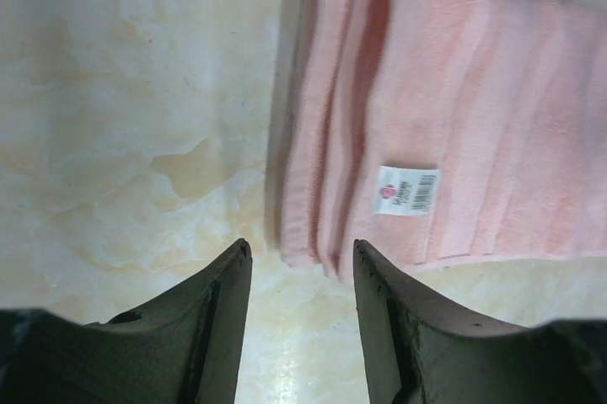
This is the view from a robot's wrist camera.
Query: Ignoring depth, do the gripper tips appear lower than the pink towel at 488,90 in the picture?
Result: yes
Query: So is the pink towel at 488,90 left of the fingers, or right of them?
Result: right
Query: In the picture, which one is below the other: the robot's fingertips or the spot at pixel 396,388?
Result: the spot at pixel 396,388
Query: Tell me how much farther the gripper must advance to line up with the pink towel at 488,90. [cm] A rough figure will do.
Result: 11
